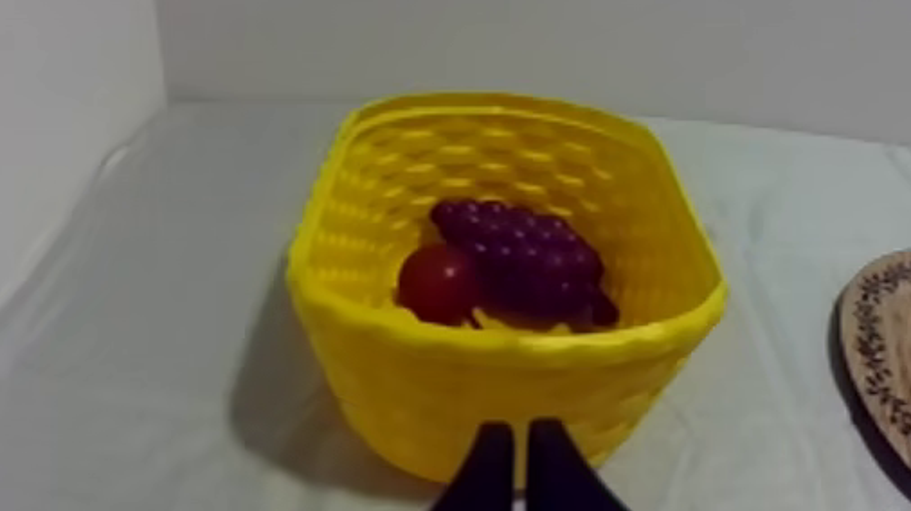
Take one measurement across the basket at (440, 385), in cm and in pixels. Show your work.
Physical size ≈ 18.5 cm
Opposite edges: (293, 303), (715, 255)
Size in the image = √((715 - 293)² + (303 - 255)²) = 425 px
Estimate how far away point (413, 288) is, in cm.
38.5
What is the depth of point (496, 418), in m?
0.272
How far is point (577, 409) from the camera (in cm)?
27.6
